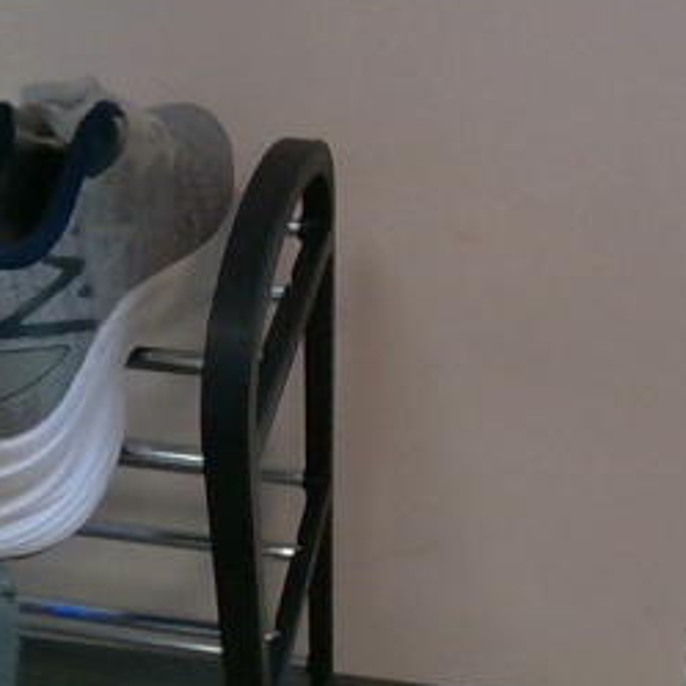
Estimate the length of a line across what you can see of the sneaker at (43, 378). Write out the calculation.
Real size ≈ 15.6 cm
Endpoints: (24, 95), (55, 541)
Size in the image = √((55 − 24)² + (541 − 95)²) = 447 px
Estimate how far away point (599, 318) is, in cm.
56.4
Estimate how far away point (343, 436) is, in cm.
61.5
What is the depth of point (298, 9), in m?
0.493
